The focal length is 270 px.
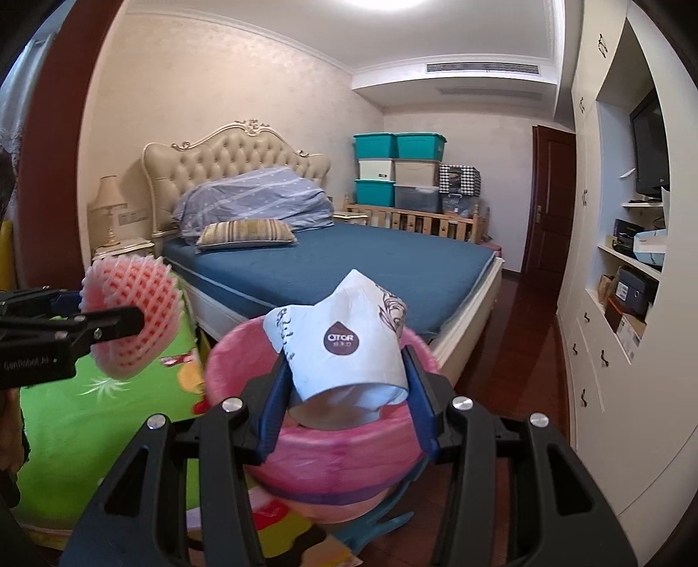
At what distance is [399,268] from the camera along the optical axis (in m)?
1.13

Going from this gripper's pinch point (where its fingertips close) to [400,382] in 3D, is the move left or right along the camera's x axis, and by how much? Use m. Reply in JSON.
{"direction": "right", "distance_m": 0.019}

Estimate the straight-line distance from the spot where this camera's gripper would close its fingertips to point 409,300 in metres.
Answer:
0.71

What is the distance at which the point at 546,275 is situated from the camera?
2.77 metres

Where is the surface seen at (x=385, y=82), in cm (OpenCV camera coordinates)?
(49.8, -272.4, 280.4)

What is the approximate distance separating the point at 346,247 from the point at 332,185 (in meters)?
2.07

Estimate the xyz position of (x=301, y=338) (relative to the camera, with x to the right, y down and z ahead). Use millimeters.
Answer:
(-19, 21, 108)

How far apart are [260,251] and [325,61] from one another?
302.9cm

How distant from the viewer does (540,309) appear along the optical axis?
2.27 m

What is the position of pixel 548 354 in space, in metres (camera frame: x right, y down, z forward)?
(1.460, 0.489, 1.524)

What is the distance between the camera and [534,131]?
2.44 m

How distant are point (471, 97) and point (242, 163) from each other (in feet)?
10.19

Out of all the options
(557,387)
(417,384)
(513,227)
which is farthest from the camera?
(513,227)

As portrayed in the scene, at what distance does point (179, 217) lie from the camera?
1.51 metres

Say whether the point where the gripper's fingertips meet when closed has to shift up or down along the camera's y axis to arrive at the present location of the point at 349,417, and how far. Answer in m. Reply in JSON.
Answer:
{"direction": "down", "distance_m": 0.021}

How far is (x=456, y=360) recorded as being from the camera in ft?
2.67

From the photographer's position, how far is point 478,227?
2739 mm

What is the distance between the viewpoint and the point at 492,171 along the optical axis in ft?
10.07

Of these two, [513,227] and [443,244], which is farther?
[513,227]

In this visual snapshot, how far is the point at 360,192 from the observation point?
11.368ft

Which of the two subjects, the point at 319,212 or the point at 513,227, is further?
the point at 513,227

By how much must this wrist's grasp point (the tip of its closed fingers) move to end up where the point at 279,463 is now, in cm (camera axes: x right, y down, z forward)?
(-5.3, 9.7, 3.8)

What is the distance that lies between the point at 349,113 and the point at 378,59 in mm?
915

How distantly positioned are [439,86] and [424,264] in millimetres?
3011

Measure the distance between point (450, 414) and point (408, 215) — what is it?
3.22 meters

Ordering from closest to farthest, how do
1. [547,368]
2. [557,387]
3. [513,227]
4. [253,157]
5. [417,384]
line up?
[417,384]
[557,387]
[547,368]
[253,157]
[513,227]

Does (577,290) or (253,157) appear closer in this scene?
(577,290)
